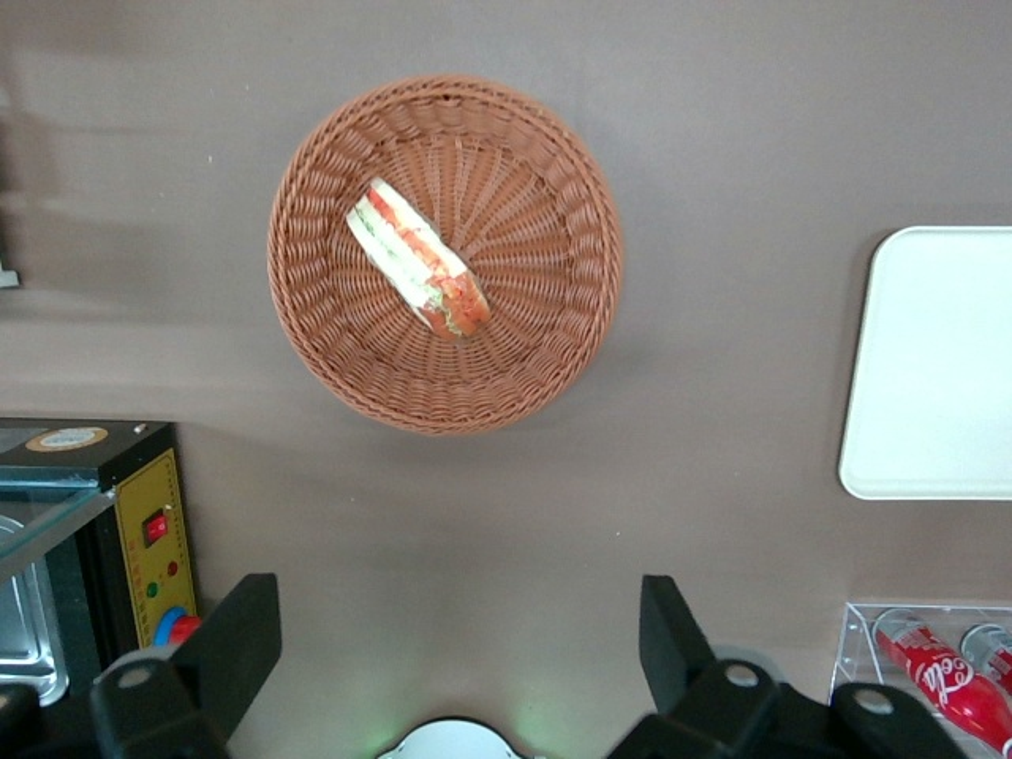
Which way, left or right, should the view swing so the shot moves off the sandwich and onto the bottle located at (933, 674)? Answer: Right
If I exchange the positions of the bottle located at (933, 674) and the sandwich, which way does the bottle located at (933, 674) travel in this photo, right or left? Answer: Left
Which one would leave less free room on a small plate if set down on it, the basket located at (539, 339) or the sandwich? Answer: The basket
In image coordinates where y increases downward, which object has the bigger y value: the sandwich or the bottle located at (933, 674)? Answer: The bottle
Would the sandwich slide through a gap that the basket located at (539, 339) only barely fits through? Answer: Yes
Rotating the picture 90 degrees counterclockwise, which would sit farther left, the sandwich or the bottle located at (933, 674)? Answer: The sandwich
